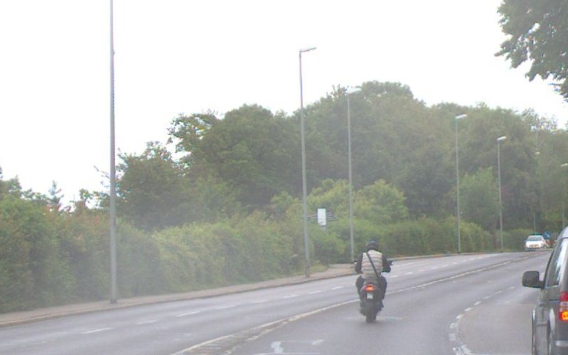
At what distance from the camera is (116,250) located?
73.5m

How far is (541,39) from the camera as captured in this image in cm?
6973

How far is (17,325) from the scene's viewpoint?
5276cm

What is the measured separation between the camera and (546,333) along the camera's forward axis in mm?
25668

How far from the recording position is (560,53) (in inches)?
2652

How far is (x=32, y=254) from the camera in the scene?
63022 millimetres

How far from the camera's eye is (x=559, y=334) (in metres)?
28.1

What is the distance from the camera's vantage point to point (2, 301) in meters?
59.3

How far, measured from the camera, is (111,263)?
72906mm
